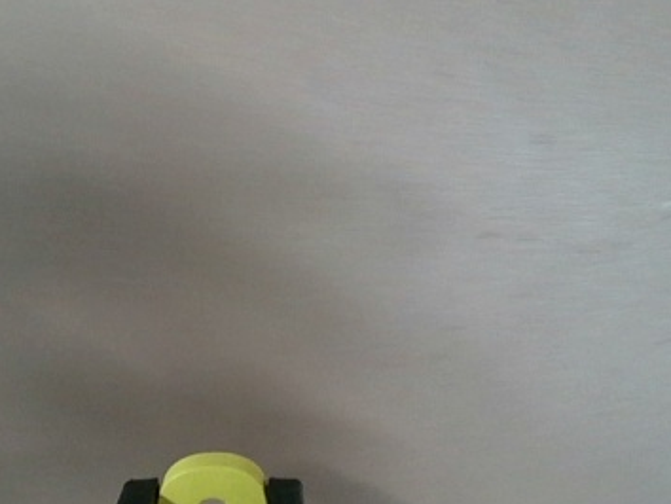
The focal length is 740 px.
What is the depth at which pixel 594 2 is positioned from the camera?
0.581 ft

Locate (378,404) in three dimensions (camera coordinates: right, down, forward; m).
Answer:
(0.010, 0.039, 0.188)

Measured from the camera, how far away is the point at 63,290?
183mm

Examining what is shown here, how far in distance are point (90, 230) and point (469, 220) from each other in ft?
0.309

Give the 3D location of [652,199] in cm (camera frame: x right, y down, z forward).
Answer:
(7.5, -1.3, 18.3)

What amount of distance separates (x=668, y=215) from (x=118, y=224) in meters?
0.134

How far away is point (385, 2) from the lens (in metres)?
0.176

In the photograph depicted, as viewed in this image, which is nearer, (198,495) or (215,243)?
(198,495)

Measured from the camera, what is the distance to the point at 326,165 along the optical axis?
0.180 metres

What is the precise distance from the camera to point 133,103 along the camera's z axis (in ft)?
0.581

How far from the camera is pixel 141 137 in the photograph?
178 millimetres

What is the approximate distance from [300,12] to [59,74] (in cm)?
6.1

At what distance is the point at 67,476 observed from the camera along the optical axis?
0.620 ft

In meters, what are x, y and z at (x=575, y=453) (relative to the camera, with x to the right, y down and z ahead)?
(0.060, 0.051, 0.191)

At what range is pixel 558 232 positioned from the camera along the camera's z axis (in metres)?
0.184

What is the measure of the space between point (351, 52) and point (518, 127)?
0.144 feet

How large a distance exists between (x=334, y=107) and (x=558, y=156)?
55mm

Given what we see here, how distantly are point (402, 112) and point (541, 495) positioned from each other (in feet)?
0.337

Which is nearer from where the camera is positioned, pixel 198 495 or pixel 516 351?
pixel 198 495

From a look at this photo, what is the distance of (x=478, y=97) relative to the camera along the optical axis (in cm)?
17.9
